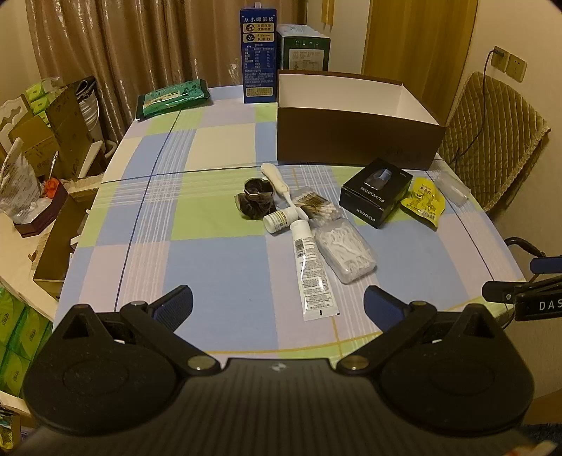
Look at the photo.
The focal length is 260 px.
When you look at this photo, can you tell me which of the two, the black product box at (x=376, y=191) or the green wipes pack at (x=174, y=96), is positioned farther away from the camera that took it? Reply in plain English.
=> Comparing how far the black product box at (x=376, y=191) and the green wipes pack at (x=174, y=96) are from the camera, the farther is the green wipes pack.
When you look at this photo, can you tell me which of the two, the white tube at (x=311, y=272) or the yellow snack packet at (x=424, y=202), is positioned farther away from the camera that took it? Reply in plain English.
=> Comparing how far the white tube at (x=311, y=272) and the yellow snack packet at (x=424, y=202) are from the camera, the farther is the yellow snack packet.
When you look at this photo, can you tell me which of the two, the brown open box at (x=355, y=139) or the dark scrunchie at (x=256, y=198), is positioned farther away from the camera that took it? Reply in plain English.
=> Comparing how far the brown open box at (x=355, y=139) and the dark scrunchie at (x=256, y=198) are from the camera, the farther is the brown open box.
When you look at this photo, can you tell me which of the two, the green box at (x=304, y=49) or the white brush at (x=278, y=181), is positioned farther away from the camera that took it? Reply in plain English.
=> Comparing how far the green box at (x=304, y=49) and the white brush at (x=278, y=181) are from the camera, the farther is the green box.
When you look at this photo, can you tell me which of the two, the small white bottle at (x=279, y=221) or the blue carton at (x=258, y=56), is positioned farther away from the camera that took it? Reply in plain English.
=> Comparing how far the small white bottle at (x=279, y=221) and the blue carton at (x=258, y=56) are from the camera, the farther is the blue carton.
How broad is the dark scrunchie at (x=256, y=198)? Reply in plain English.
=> The width across the dark scrunchie at (x=256, y=198) works out to 5.7 centimeters.
